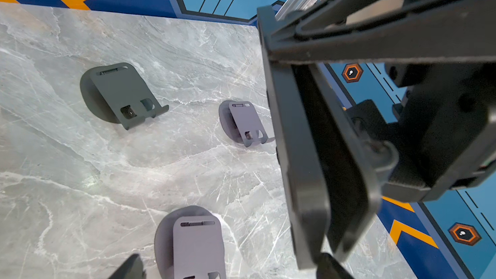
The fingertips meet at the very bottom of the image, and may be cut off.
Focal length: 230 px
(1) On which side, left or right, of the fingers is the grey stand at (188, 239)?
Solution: left
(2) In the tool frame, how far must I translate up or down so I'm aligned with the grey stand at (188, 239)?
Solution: 10.7 cm down
